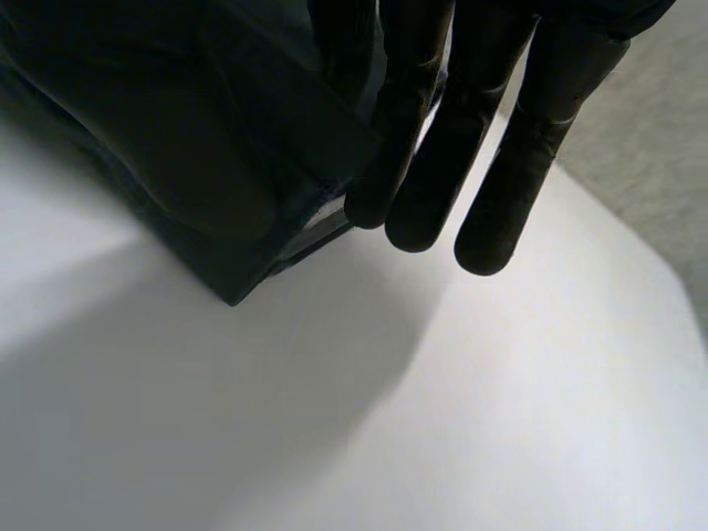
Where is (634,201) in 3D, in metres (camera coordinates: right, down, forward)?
(0.369, -0.078, 0.561)

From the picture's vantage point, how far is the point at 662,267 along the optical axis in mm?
566

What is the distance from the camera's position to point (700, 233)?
0.542m

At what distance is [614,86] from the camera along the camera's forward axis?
0.522 m

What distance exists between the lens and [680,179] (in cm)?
52.8

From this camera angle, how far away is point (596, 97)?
535mm

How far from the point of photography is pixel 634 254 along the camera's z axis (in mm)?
544

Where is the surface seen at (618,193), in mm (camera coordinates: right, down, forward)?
(351, -90, 565)

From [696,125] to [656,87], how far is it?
6.3 centimetres

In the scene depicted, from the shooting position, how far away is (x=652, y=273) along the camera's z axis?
21.33 inches

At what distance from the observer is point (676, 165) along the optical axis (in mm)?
525

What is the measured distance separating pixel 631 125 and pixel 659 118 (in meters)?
0.029

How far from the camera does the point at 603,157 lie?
557 millimetres

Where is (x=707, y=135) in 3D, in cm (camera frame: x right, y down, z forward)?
(41.4, -14.7, 50.1)
